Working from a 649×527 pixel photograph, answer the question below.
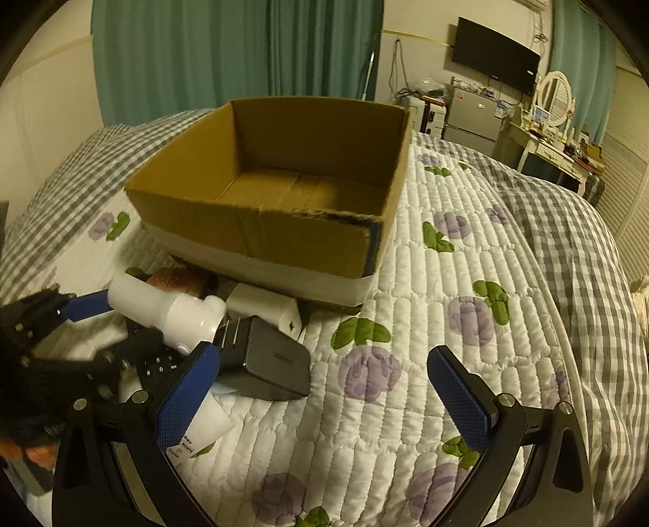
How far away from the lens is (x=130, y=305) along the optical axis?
5.82 inches

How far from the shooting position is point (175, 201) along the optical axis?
0.138 m

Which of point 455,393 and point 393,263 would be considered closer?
point 455,393

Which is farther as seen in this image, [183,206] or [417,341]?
[417,341]

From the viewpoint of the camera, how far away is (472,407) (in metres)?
0.063

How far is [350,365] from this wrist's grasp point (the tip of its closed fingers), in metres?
0.061

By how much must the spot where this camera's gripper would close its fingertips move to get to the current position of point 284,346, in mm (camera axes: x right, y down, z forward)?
(-29, 16, 39)

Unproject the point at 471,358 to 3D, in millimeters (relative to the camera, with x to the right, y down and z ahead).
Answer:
(114, 67, 162)

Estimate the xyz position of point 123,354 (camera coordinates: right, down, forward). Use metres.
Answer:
(-0.118, 0.048, 0.106)

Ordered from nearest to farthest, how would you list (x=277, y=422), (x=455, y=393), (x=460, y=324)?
(x=455, y=393)
(x=277, y=422)
(x=460, y=324)

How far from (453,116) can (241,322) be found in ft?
5.914

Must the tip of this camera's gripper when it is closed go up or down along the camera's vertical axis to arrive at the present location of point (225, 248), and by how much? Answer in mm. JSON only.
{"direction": "up", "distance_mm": 53}

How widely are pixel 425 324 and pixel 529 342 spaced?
0.094 meters

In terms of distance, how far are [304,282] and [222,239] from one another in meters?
0.062

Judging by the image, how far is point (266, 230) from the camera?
0.134 meters

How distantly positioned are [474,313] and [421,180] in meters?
0.213

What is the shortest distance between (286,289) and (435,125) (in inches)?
67.22

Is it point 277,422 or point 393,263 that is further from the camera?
point 393,263

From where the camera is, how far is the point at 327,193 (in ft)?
0.964

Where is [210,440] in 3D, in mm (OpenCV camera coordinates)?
(-77, 113, 128)

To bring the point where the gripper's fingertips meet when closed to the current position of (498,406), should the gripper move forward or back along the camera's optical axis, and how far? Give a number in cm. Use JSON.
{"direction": "back", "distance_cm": 7.2}

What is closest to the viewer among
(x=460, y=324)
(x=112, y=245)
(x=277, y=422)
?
(x=277, y=422)

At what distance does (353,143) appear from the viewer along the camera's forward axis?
0.847 feet

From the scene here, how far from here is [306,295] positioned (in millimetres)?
181

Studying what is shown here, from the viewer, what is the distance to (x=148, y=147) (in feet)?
1.029

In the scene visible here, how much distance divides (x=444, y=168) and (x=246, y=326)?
14.56 inches

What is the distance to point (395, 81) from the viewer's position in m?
1.489
